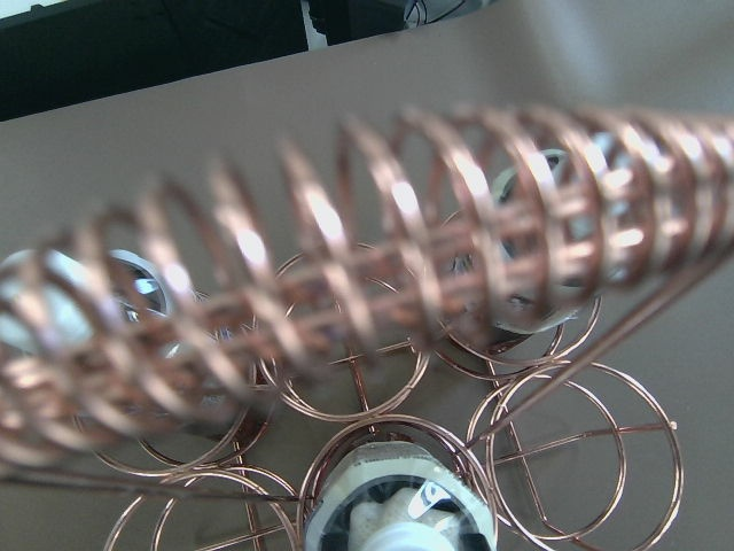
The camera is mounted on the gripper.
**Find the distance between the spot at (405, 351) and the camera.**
0.384 m.

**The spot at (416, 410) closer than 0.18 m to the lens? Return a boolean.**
False

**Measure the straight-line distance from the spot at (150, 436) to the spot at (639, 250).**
0.299 m.

